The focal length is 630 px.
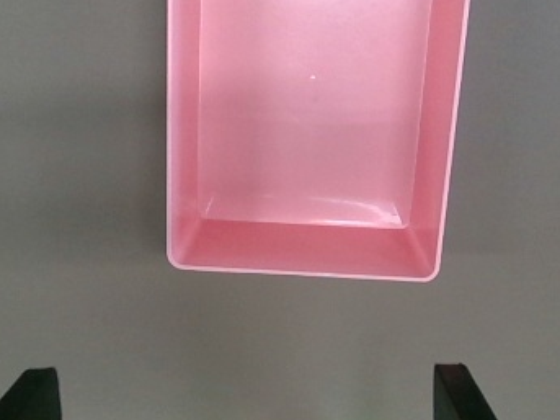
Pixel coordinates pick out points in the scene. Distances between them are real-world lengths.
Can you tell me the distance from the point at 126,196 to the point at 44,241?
4.08 inches

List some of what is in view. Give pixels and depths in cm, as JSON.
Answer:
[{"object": "pink bin", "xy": [311, 79], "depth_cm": 60.6}]

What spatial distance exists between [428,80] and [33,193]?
41.5 centimetres

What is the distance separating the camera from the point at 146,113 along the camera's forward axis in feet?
2.048

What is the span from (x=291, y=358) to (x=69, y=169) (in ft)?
1.027

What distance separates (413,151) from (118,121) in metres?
0.296

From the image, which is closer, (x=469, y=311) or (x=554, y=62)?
(x=554, y=62)

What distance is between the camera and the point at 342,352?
70.8 cm

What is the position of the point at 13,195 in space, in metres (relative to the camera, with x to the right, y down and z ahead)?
(-0.276, -0.016, 0.659)

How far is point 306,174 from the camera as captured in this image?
64.0cm

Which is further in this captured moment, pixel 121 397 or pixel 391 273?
pixel 121 397

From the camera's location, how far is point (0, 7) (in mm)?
594

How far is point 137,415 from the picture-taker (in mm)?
746

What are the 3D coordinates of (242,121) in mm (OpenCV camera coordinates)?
(-37, -88, 625)

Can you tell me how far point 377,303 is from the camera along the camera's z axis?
68.6 cm

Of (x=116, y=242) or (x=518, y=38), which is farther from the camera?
(x=116, y=242)

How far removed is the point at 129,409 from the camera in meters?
0.744

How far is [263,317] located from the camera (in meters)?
0.697
